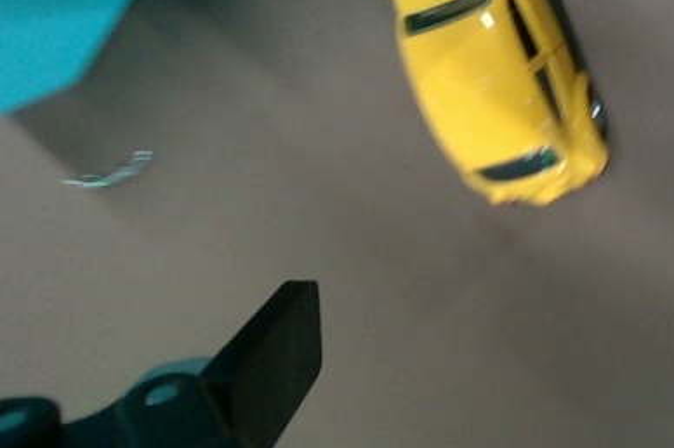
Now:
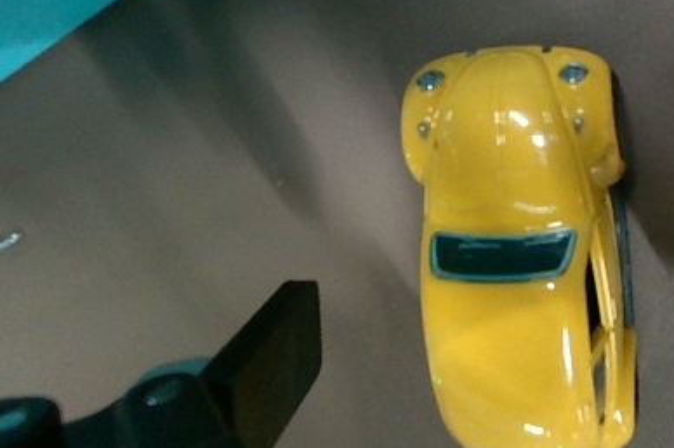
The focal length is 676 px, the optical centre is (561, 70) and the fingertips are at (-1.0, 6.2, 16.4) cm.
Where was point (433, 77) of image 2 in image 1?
out of view
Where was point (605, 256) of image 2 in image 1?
out of view
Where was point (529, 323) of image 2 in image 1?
[476, 45]
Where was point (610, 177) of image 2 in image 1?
out of view
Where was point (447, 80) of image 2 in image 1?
out of view
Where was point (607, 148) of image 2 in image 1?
out of view
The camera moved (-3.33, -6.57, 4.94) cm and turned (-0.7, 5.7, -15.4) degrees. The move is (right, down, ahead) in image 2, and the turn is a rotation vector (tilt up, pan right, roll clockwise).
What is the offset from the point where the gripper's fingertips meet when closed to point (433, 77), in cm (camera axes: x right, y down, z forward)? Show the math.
Match in image 1: out of view, so can't triangulate
Depth ≈ 15.1 cm
Right of the camera = (x - centre x) * depth / focal length = (433 - 561) * 15.1 / 676 = -2.9 cm
Down from the camera = (y - centre y) * depth / focal length = (77 - 70) * 15.1 / 676 = 0.2 cm
Offset = (right, down, depth) - fingertips = (-2.9, 0.2, 15.1) - (-1.0, 6.2, 16.4) = (-1.9, -6.0, -1.3) cm
Between the fingers? no
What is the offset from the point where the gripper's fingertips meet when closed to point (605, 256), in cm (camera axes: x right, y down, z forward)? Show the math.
Match in image 1: out of view, so can't triangulate
Depth ≈ 14.7 cm
Right of the camera = (x - centre x) * depth / focal length = (605 - 561) * 14.7 / 676 = 1.0 cm
Down from the camera = (y - centre y) * depth / focal length = (256 - 70) * 14.7 / 676 = 4.0 cm
Offset = (right, down, depth) - fingertips = (1.0, 4.0, 14.7) - (-1.0, 6.2, 16.4) = (2.0, -2.2, -1.7) cm
Between the fingers? no
